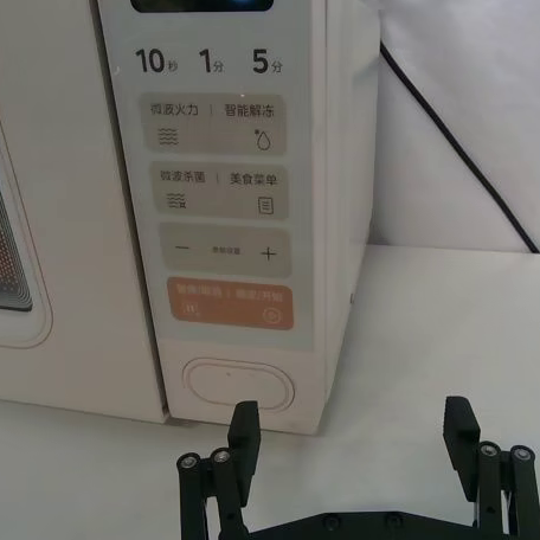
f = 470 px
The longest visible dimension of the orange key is 0.058 m.
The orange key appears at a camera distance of 0.210 m.
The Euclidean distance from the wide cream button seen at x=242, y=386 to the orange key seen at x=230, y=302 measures 0.049 m.
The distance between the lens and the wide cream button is 0.231 m.
